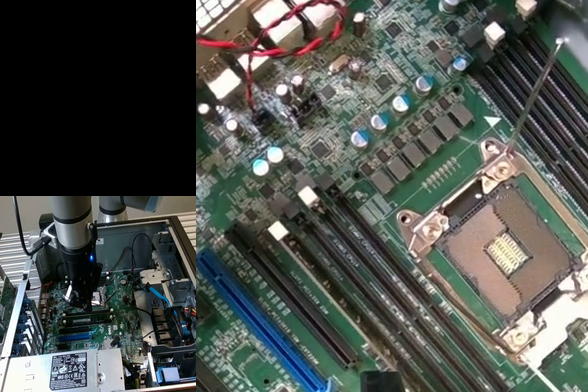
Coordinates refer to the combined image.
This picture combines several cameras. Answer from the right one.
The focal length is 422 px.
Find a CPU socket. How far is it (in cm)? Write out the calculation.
Pixel: (504, 250)
Opposite edges: (455, 191), (569, 326)
Size in pixels = √((569 − 455)² + (326 − 191)²) = 177 px
True size ≈ 8.7 cm
Depth = focal length × true size ÷ size in pixels = 422 × 8.7 ÷ 177 = 20.7 cm
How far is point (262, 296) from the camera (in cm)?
21.2
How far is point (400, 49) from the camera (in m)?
0.210
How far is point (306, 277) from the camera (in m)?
0.212
